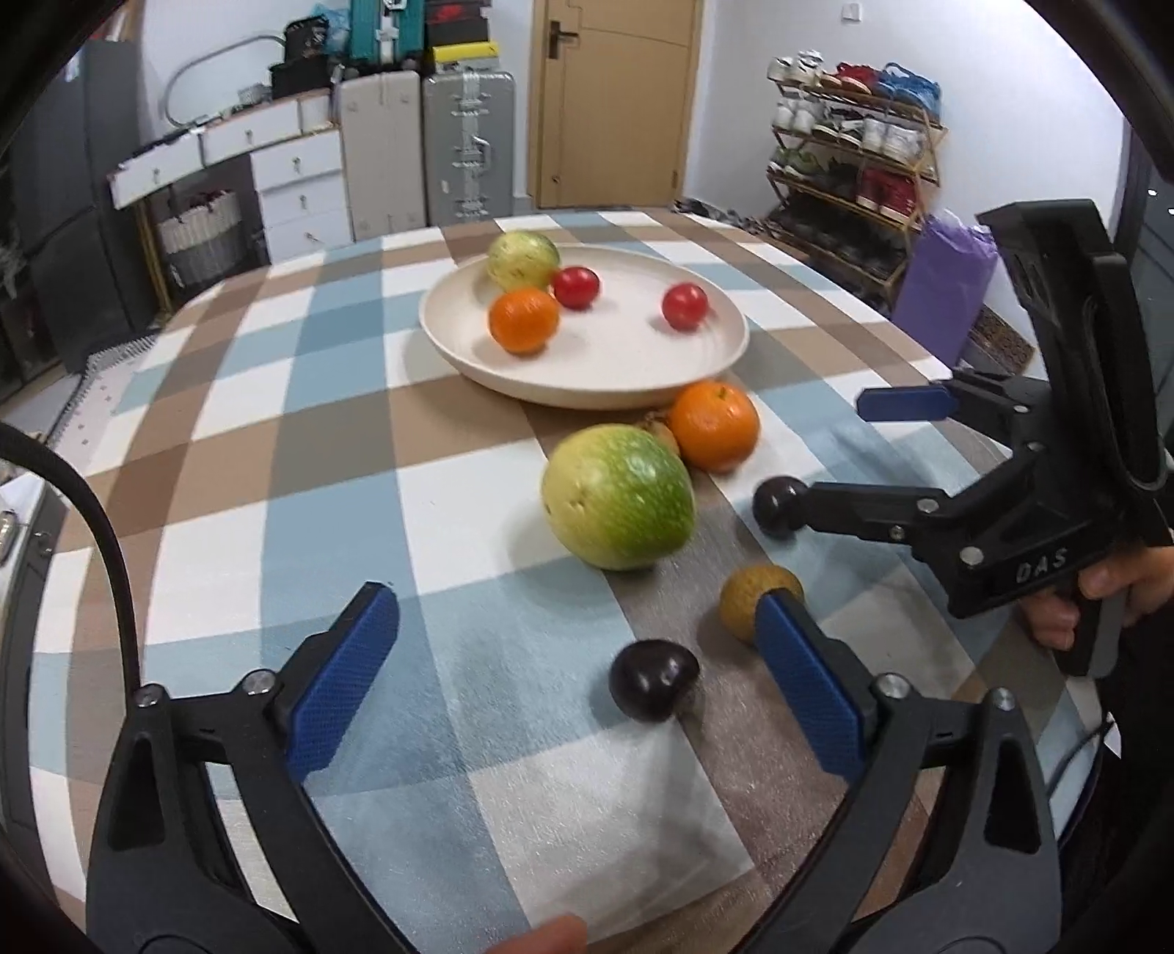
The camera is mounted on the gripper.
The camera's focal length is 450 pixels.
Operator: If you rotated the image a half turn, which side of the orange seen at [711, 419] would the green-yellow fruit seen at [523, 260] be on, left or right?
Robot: Right
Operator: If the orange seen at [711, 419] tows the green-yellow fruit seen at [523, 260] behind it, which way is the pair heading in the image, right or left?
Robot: Right
